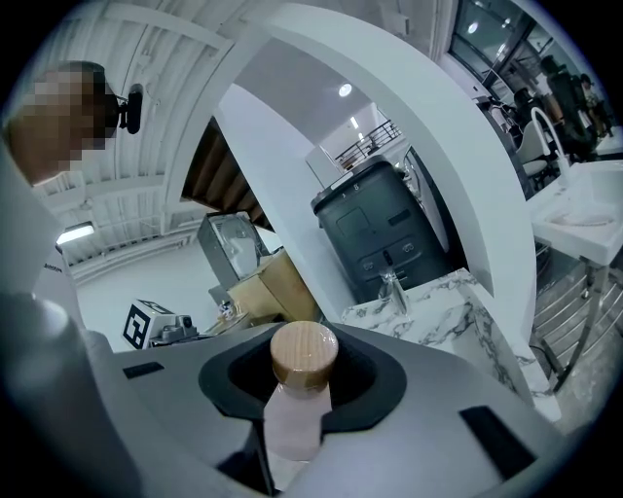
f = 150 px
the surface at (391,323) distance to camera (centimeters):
39.9
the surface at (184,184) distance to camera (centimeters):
159.5
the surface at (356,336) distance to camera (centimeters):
8.0
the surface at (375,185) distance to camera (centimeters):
68.3
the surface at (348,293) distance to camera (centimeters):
109.6
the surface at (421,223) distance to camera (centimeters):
64.4
